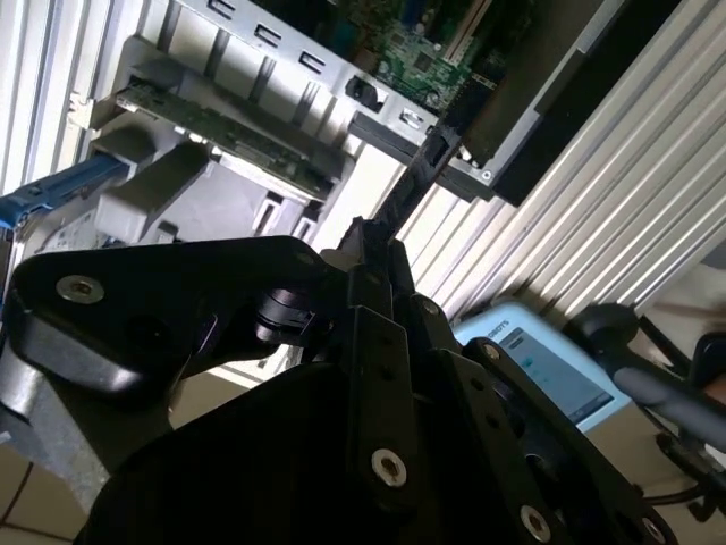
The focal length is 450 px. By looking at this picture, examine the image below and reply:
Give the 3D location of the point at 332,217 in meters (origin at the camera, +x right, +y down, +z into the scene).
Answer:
(-0.028, -0.052, 0.430)

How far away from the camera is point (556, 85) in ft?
0.699

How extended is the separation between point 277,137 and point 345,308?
31.2 cm

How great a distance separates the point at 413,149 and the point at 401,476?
209mm

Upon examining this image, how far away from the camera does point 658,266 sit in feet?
1.501

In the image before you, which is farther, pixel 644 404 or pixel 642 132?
pixel 644 404

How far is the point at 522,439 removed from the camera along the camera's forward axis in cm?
9.9

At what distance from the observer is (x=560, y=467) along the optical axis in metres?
0.090

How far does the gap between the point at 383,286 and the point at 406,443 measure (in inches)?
2.16

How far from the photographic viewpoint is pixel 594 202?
423 mm

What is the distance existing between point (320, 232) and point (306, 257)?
33.0 cm

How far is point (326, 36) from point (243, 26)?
0.043m

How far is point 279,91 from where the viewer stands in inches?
14.66

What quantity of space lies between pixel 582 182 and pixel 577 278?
0.107m

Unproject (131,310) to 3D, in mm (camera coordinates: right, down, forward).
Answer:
(-38, 6, 73)

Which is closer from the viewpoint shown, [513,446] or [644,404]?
[513,446]

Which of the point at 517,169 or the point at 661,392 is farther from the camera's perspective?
the point at 661,392

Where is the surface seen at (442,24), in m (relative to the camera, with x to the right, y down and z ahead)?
(0.060, -0.183, 0.331)

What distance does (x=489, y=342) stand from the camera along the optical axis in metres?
0.118

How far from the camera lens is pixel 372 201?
421 mm

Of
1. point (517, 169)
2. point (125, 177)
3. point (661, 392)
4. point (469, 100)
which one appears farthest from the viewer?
point (661, 392)

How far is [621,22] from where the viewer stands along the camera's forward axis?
198mm

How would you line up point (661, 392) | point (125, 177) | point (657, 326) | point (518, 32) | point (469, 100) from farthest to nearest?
point (657, 326), point (661, 392), point (125, 177), point (518, 32), point (469, 100)
